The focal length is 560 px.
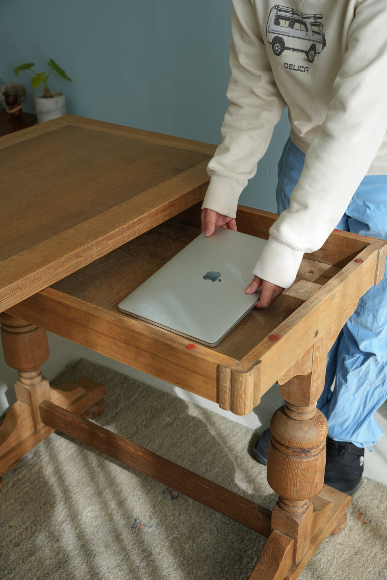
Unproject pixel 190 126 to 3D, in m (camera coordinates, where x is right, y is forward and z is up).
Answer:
(-0.01, 2.18, 0.63)

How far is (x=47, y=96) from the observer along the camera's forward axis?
2.45m

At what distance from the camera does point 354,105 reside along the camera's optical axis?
2.55ft

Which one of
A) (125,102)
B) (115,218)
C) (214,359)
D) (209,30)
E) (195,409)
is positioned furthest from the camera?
(125,102)

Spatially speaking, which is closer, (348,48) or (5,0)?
(348,48)

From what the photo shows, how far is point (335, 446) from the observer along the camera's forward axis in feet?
4.33

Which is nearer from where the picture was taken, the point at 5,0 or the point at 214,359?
the point at 214,359

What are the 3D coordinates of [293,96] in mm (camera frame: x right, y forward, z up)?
(183, 1023, 353)

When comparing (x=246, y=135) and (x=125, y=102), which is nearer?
(x=246, y=135)

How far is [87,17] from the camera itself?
225 centimetres

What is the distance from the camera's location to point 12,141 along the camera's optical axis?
1.31 metres

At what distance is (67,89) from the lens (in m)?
2.50

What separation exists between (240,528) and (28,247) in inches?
29.8

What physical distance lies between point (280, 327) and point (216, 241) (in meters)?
0.34

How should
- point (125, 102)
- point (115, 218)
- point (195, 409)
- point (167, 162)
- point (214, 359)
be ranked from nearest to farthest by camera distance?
point (214, 359) < point (115, 218) < point (167, 162) < point (195, 409) < point (125, 102)

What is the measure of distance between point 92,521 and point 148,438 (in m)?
0.26

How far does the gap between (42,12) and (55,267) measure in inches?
78.9

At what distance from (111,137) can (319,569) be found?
105 cm

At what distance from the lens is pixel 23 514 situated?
4.05 feet

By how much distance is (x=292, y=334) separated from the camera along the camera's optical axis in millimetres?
730

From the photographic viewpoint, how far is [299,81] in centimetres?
98

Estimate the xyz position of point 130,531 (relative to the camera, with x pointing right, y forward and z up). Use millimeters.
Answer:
(-134, 1187, -513)

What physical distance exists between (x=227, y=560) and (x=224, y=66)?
1.58 meters
